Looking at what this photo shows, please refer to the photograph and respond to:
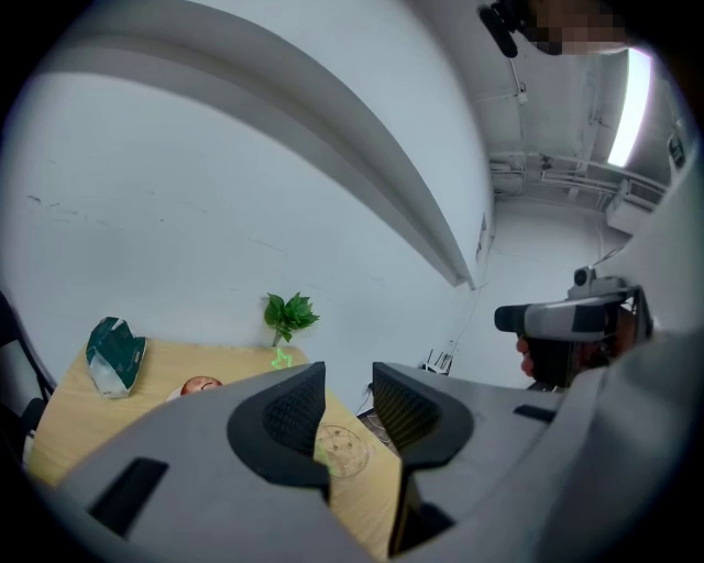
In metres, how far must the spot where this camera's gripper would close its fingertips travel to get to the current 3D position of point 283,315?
0.409

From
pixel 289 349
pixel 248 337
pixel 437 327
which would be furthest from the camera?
pixel 437 327

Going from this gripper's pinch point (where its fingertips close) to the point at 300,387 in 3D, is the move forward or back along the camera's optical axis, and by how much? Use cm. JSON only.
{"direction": "back", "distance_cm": 2.9}

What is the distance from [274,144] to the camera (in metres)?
0.355

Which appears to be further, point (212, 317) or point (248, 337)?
point (248, 337)

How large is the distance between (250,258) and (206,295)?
0.152 meters

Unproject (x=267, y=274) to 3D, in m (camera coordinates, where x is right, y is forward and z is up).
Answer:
(-0.241, 0.450, 0.021)

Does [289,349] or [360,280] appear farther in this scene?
[360,280]

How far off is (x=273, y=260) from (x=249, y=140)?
337mm

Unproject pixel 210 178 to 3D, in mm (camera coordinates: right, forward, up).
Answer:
(-337, 288, 247)

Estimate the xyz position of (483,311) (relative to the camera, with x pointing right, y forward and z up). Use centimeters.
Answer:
(185.4, 195.6, -42.4)

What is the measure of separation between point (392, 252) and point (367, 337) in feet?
1.493

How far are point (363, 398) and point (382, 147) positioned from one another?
54.70 inches

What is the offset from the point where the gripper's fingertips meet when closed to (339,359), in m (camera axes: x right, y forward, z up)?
(-0.065, 0.636, -0.315)

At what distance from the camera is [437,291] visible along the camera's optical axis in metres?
1.374

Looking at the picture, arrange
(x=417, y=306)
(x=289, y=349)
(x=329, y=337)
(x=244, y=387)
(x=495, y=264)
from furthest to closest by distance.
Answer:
(x=495, y=264), (x=417, y=306), (x=329, y=337), (x=289, y=349), (x=244, y=387)

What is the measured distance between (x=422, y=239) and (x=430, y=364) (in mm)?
1466

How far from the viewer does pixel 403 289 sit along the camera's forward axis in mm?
958

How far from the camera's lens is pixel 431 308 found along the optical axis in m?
1.377

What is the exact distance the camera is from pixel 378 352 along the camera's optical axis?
0.967 m

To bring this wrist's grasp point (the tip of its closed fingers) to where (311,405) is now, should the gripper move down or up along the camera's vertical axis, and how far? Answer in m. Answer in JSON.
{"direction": "down", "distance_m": 0.027}

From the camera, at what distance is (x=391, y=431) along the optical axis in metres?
0.077

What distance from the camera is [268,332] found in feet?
1.608

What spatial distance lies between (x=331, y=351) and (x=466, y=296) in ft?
7.209

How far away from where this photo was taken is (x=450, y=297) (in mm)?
1719

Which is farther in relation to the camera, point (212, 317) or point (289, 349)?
point (289, 349)

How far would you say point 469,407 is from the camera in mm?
45
